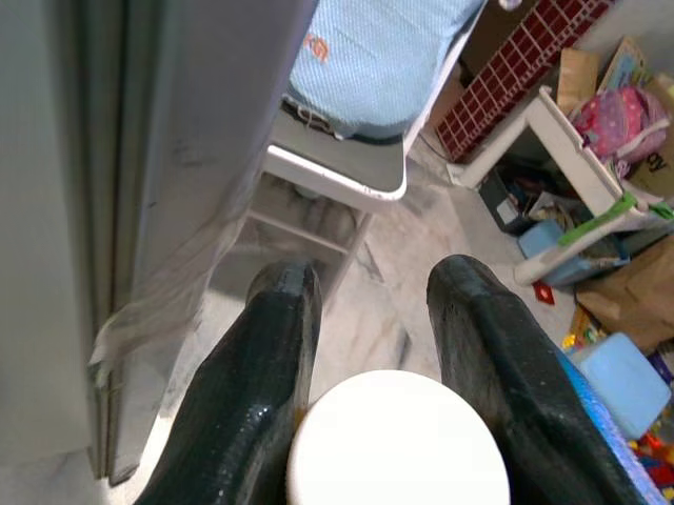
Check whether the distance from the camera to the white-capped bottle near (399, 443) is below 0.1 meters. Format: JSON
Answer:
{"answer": true}
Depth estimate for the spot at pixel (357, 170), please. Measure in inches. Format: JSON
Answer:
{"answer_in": 26.2}
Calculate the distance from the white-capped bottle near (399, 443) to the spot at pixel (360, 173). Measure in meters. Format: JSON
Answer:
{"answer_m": 0.630}
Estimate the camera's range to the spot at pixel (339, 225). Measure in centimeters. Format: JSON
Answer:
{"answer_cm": 113.0}
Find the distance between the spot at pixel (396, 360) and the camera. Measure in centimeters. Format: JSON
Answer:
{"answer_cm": 99.6}
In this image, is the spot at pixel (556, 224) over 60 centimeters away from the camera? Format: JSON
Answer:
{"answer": true}
